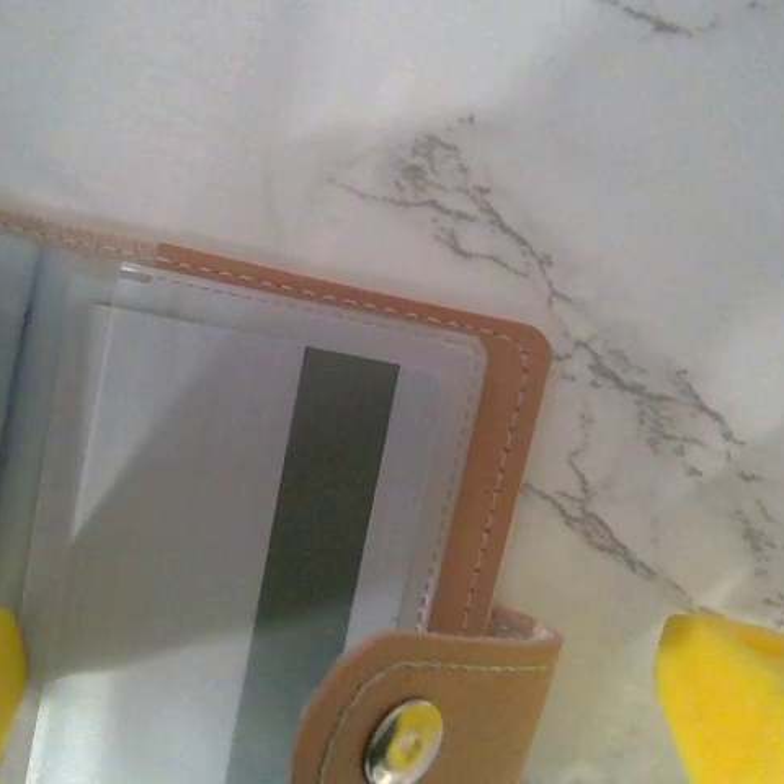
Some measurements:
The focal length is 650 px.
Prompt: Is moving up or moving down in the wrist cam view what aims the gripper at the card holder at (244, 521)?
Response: Up

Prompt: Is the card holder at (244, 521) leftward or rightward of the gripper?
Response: Left

